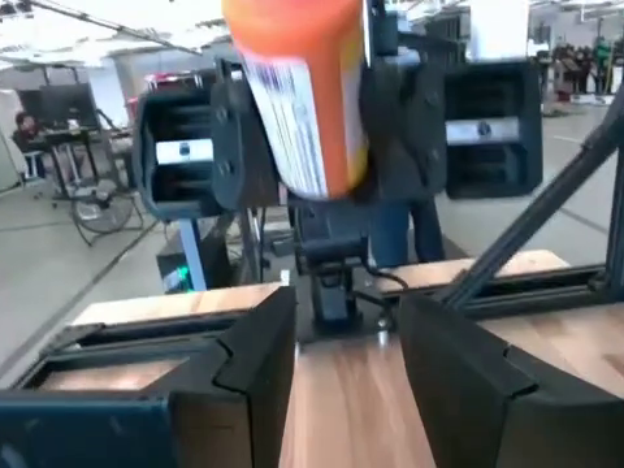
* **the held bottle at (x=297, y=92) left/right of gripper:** left
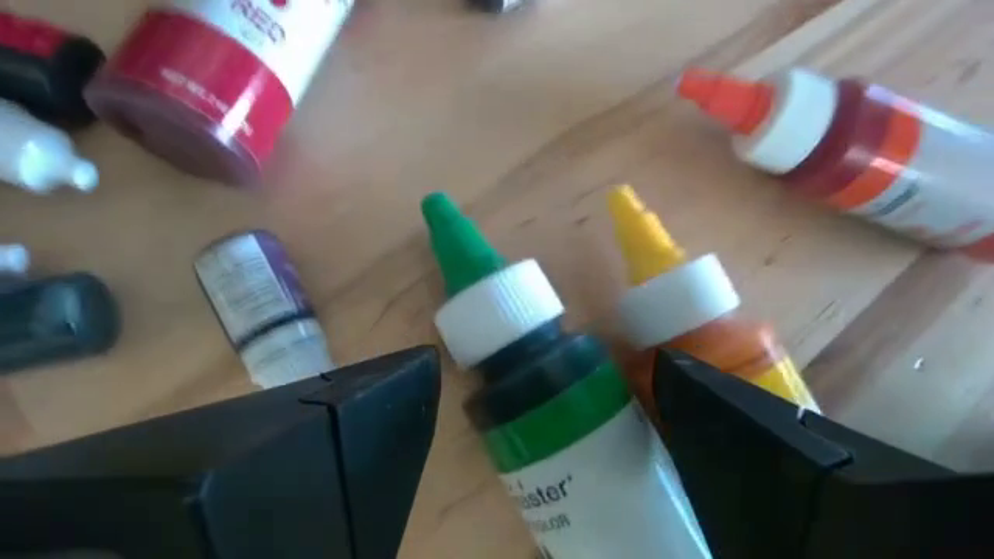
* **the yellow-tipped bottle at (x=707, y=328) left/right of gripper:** right
